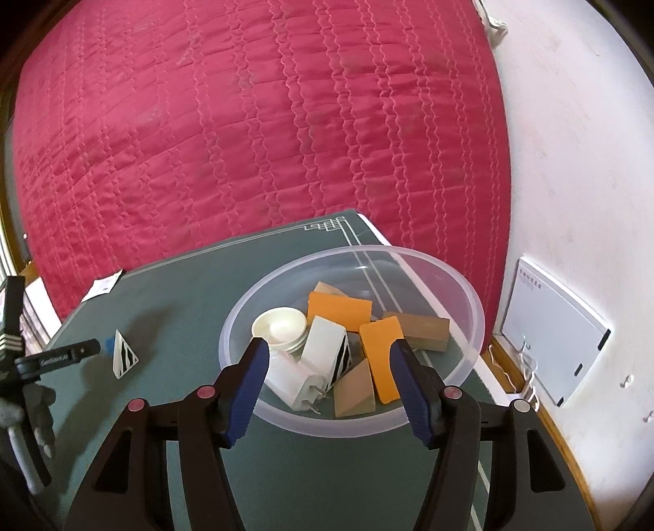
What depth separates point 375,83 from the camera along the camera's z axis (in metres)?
0.433

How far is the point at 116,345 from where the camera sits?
217 mm

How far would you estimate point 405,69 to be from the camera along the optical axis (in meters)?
0.416

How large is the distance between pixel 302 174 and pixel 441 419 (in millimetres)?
536

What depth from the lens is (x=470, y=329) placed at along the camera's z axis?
16.4 cm

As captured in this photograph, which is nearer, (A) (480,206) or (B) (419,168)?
(B) (419,168)

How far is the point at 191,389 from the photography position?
19.6 cm

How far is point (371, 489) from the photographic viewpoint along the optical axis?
108 mm

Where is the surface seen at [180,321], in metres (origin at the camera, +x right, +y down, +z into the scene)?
(-0.200, 0.061, 0.297)

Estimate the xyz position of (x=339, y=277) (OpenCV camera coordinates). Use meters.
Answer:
(0.014, 0.001, 0.300)

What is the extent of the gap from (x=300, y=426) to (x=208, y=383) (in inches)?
4.92

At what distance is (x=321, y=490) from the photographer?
0.112 metres

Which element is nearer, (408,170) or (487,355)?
(408,170)

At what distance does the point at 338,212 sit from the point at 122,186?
56.0 cm

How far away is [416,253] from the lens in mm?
266

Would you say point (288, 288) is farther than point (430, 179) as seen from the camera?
No

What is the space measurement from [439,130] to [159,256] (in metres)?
0.769

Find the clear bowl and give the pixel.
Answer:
(467, 289)
